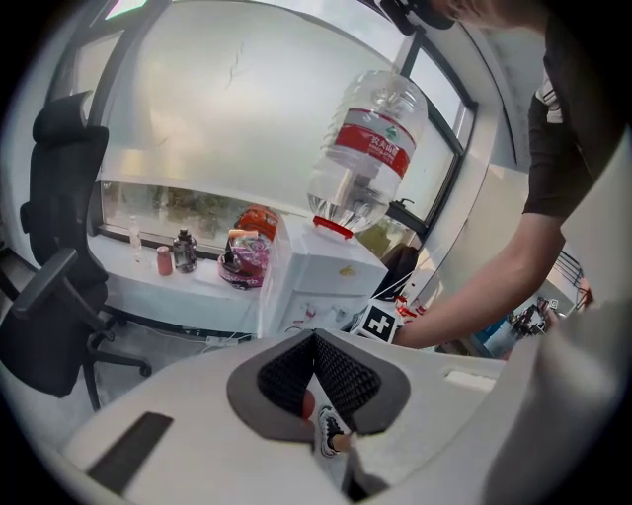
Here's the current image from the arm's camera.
**Question:** Is the point at (427,305) further away from the camera than the point at (363,300)?
**Answer:** Yes

**Question:** Please tell me the depth of the point at (428,216) as seen from the camera. Measure in cm. Just the number.
**Answer:** 116.5

**Question:** Which one is less deep in the scene, the point at (278,160) or the point at (337,177)?
**Answer:** point at (337,177)

**Question:** What distance separates the point at (198,343) from the point at (427,305), in cm? Just the number.
**Answer:** 172.0

